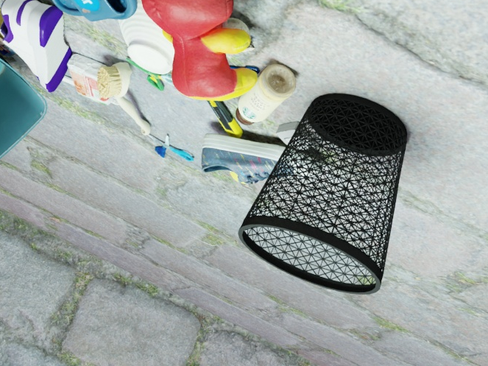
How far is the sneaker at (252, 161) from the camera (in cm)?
126.6
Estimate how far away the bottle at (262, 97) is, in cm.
108.8
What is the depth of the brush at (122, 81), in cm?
133.3
